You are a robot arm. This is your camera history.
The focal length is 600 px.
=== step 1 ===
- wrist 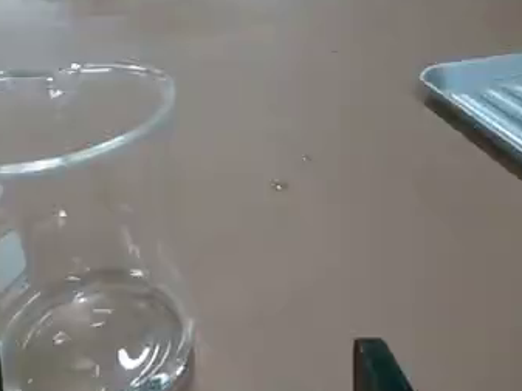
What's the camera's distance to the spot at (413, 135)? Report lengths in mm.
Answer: 355 millimetres
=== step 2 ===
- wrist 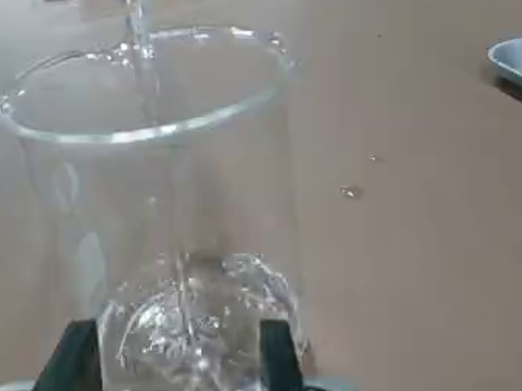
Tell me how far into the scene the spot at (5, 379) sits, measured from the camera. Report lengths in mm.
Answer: 200 millimetres
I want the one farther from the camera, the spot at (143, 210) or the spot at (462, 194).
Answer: the spot at (462, 194)
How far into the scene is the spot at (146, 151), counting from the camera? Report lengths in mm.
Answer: 154 millimetres
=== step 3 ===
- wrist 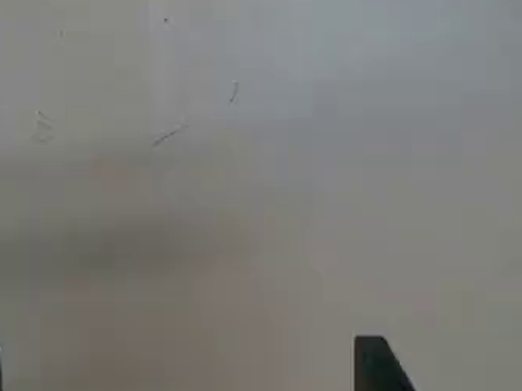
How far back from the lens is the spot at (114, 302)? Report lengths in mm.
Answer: 622 millimetres
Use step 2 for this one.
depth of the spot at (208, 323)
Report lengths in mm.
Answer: 185 millimetres
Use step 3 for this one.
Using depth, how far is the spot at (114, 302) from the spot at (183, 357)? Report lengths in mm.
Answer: 93 millimetres
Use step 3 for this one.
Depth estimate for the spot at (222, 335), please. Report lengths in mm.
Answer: 634 millimetres
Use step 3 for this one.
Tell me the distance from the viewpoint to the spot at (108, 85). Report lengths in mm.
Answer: 578 millimetres
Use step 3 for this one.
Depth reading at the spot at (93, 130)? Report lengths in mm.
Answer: 586 millimetres
